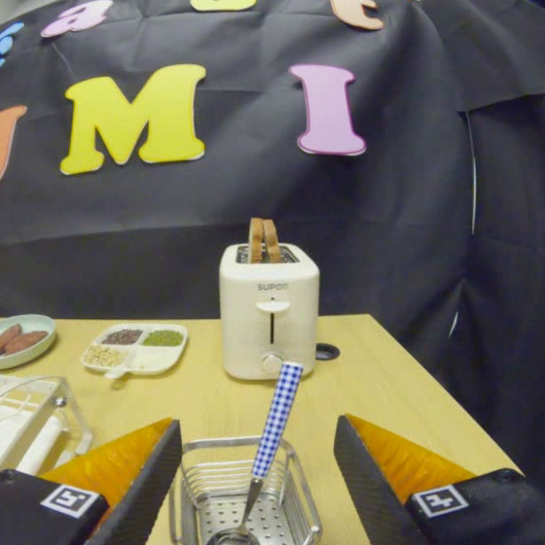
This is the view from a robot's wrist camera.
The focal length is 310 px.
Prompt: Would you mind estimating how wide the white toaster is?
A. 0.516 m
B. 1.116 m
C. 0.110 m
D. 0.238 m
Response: C.

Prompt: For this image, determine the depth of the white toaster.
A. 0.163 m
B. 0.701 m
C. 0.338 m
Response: C.

